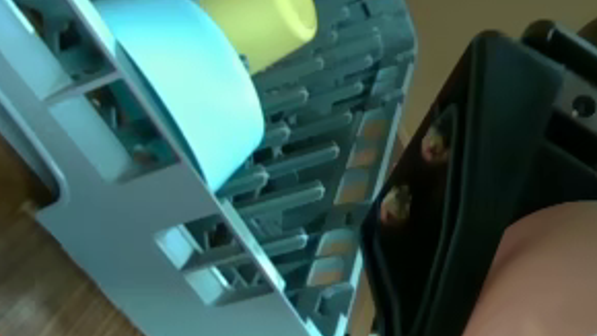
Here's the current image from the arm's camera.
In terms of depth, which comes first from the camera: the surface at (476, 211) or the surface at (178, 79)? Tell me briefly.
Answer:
Should be the surface at (476, 211).
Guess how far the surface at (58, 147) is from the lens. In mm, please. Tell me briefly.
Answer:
That's 353 millimeters.
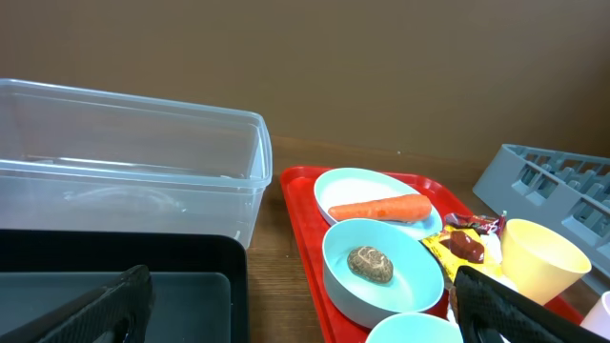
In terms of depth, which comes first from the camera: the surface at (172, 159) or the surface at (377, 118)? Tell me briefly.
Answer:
Should be the surface at (172, 159).
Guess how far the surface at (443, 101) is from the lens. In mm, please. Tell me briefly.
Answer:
That's 644 millimeters.
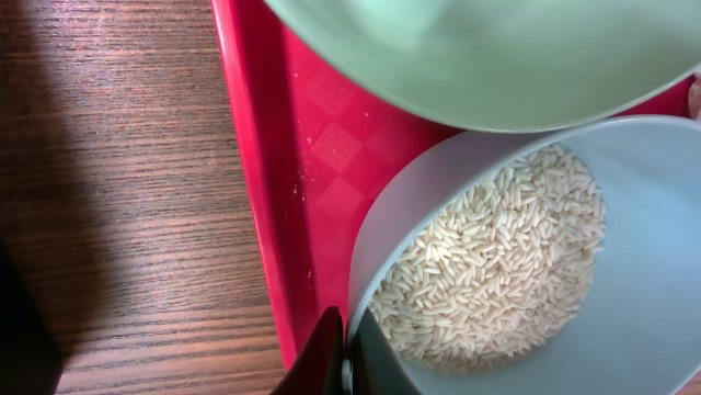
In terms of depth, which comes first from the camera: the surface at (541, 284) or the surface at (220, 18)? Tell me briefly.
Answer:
Should be the surface at (220, 18).
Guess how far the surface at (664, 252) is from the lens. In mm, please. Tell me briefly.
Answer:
That's 113 millimeters.
